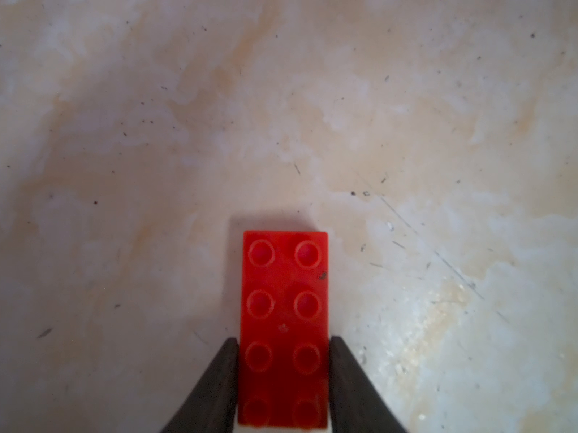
Query: Depth to point x=527, y=376, please. A rough figure will do. Write numbers in words.
Result: Ten centimetres
Query: Along the viewing direction, how far away is point x=263, y=102? A rough figure will do. Write numbers in words.
Result: Eleven centimetres
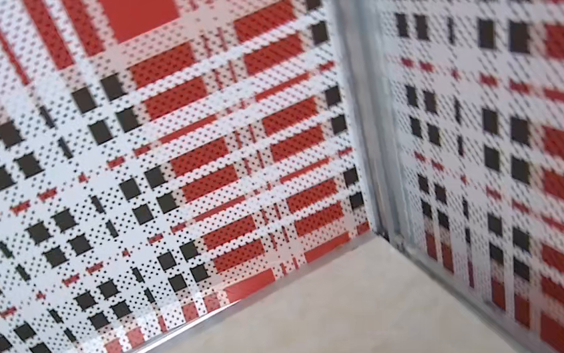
Query: Depth to point x=138, y=90, please. A rough figure will do. Write numbers in words.
Result: Forty-eight centimetres
Query: Along the viewing direction, how far away is point x=137, y=295? A rough figure will do. Write numbers in words.
Result: Fifty-five centimetres
